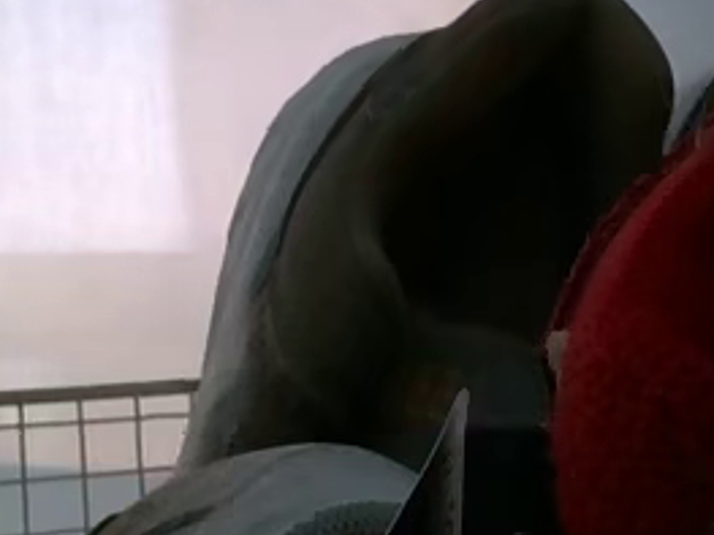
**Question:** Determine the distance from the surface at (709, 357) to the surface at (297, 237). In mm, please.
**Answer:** 121 mm

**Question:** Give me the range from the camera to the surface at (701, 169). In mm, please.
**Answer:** 71 mm

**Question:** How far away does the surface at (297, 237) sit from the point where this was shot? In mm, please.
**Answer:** 181 mm

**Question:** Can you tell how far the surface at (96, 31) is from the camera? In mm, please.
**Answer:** 814 mm

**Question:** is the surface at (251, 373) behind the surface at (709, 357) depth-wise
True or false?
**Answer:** true

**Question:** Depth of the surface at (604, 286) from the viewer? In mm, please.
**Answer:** 68 mm

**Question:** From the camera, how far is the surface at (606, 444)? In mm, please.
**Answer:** 62 mm

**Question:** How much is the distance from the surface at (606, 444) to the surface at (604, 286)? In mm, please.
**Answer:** 11 mm

